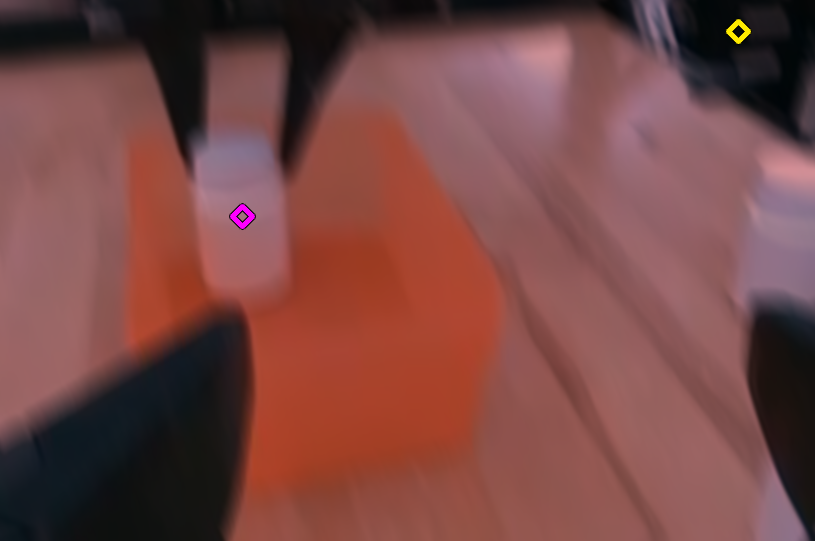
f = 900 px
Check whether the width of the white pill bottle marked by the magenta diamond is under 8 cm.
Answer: Yes
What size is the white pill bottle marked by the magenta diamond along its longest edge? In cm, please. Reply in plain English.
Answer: Based on the photo, the length of the white pill bottle marked by the magenta diamond is estimated at 7.6 cm.
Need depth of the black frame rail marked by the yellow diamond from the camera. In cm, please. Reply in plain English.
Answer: As far as I can tell, the black frame rail marked by the yellow diamond is 84.3 cm from the camera.
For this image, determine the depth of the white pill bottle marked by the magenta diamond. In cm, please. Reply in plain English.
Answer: Looking through the camera, the white pill bottle marked by the magenta diamond is about 38.4 cm away.
